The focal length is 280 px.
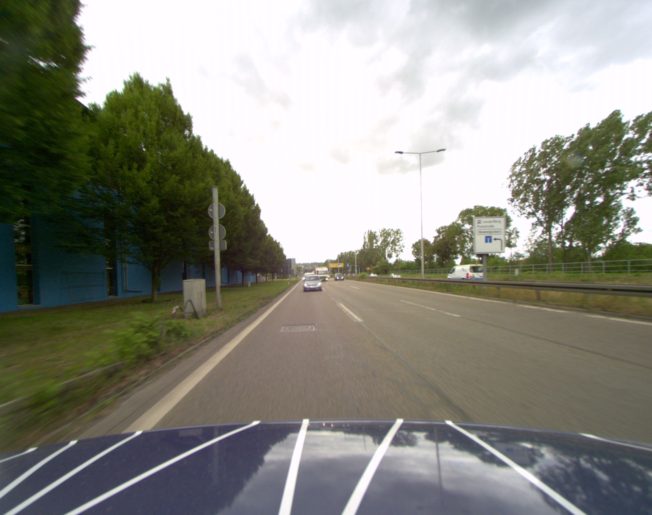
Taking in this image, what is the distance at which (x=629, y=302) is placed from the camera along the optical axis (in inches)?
335

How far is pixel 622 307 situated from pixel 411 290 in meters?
13.8

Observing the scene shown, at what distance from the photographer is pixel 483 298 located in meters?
14.8

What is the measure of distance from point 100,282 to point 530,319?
25198mm

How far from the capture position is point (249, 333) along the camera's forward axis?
26.8ft

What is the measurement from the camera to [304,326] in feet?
30.5

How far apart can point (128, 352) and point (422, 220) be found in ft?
75.8

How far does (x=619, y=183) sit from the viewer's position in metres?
31.4

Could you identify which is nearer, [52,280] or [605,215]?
[52,280]

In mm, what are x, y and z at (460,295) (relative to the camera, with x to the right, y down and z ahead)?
(7711, 2266, 16697)

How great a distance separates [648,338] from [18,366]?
13355mm

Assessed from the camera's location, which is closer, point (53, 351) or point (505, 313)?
point (53, 351)

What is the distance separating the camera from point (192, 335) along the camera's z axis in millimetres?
7124

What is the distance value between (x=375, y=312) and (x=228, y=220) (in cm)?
1109

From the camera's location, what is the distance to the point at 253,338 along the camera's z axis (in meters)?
7.47

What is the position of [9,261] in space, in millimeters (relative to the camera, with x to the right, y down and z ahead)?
(-16245, 193, 13118)

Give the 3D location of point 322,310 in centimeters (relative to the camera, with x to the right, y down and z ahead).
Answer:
(-22, 259, 1338)

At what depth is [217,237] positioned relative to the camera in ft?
40.4

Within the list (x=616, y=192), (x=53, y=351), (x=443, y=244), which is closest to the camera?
(x=53, y=351)

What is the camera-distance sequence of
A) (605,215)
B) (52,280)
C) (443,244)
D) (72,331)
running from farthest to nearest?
(443,244), (605,215), (52,280), (72,331)

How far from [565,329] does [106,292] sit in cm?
2588

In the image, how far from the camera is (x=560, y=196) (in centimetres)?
3561

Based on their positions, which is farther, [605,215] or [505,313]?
[605,215]
